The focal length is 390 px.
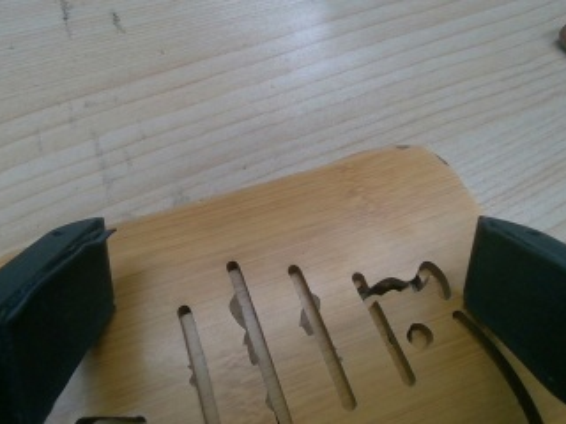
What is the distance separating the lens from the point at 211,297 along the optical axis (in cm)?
9.9

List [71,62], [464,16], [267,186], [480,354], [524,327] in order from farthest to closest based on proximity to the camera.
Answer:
[464,16] → [71,62] → [267,186] → [480,354] → [524,327]

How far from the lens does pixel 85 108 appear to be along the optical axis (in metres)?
0.137

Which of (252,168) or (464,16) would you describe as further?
(464,16)

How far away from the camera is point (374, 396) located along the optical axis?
3.57 inches

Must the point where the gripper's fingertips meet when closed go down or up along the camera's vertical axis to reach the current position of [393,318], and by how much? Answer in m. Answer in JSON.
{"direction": "down", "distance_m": 0.020}

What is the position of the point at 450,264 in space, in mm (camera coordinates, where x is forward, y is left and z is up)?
(109, -45, -14)

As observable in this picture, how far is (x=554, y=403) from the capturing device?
0.307ft

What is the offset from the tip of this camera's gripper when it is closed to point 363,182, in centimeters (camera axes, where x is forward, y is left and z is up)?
(0.7, -2.5, 1.7)

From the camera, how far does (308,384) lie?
0.090 m

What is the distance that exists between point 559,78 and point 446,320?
122 millimetres

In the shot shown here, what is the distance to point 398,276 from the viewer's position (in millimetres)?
106

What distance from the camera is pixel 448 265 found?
109 mm

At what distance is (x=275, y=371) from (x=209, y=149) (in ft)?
0.251

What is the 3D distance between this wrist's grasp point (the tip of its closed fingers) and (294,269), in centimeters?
1.2

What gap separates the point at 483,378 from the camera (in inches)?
3.73

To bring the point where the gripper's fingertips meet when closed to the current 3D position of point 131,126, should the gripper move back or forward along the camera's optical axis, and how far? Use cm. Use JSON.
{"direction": "forward", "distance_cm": 2.1}

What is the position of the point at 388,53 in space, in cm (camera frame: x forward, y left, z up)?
(16.3, -4.3, 6.6)

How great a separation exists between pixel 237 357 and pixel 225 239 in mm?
32

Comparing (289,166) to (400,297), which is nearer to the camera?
(400,297)

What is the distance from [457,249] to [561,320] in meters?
0.043

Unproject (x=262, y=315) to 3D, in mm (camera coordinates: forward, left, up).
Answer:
(98, 5, -26)

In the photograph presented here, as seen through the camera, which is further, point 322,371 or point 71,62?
point 71,62

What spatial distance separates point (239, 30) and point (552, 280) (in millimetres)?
146

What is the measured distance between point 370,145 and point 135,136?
3.28 inches

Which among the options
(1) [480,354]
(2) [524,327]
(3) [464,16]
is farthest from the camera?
(3) [464,16]

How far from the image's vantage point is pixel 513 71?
162mm
